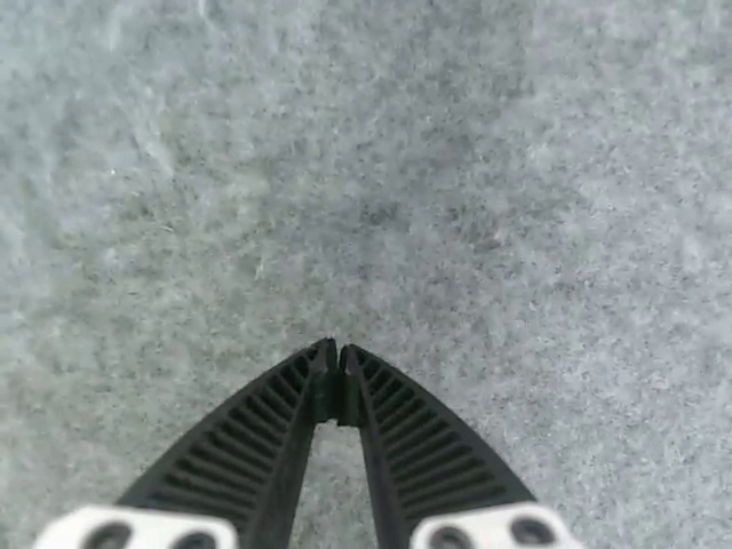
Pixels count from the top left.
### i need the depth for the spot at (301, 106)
15.0 cm

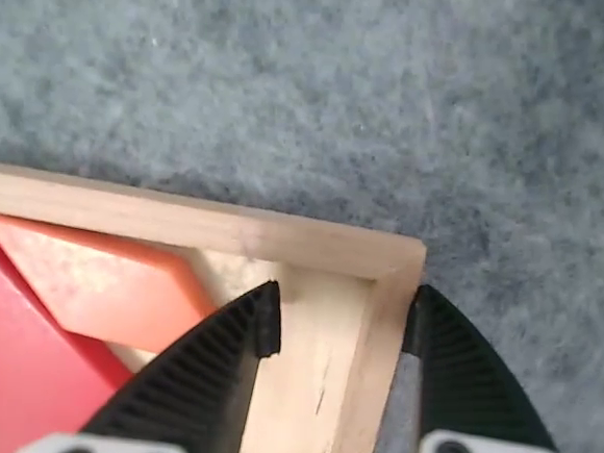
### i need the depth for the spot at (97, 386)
15.1 cm

